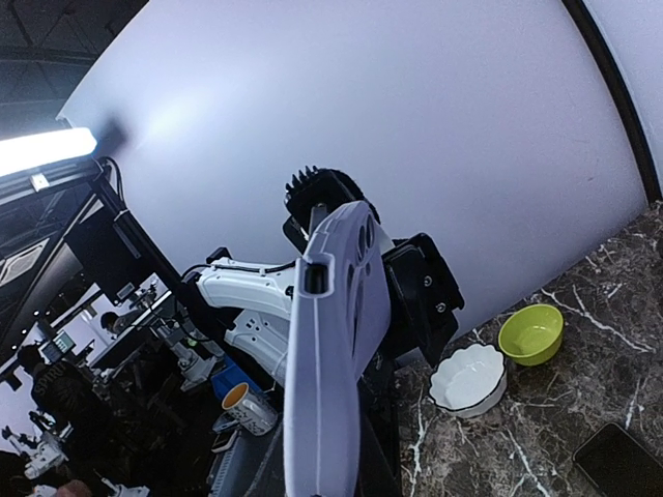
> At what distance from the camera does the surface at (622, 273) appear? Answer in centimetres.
47.1 centimetres
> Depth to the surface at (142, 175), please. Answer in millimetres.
686 millimetres
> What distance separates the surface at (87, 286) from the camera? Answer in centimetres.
399.7 centimetres
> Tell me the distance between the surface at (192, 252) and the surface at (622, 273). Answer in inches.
33.6 inches
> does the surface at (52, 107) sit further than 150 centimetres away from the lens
yes
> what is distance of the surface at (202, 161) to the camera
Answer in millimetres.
661 millimetres
